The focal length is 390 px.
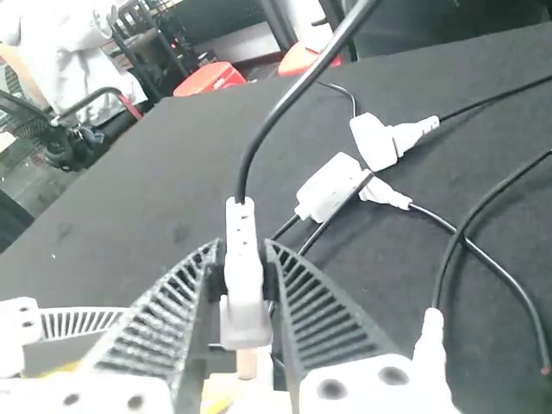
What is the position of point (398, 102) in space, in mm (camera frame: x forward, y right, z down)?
(350, 113, -88)

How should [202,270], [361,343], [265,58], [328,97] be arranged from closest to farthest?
[361,343] < [202,270] < [328,97] < [265,58]

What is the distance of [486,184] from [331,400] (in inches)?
8.54

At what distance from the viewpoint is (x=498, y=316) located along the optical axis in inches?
7.43

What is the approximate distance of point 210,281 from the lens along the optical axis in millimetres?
113

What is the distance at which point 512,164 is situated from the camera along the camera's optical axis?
246 mm

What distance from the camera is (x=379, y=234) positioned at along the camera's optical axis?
0.847 feet

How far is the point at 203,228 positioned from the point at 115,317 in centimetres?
18.2

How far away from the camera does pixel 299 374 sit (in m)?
0.082

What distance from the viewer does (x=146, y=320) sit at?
92 mm

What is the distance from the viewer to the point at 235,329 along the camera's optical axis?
11.7 centimetres

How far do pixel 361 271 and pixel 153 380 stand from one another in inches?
7.33

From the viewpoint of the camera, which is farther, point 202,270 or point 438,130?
point 438,130

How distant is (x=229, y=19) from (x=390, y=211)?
7.535 feet

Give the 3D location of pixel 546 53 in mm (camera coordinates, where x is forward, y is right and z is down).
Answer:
(301, 213, -114)

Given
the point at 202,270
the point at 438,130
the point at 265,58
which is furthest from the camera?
the point at 265,58

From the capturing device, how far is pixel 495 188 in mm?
235

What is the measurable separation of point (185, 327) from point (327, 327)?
3.3 centimetres

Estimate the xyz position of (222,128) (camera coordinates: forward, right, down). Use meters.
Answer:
(0.511, -0.063, -0.095)

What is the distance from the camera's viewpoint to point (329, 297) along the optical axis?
0.101m

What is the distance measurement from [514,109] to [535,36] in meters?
0.097

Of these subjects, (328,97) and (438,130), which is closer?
(438,130)
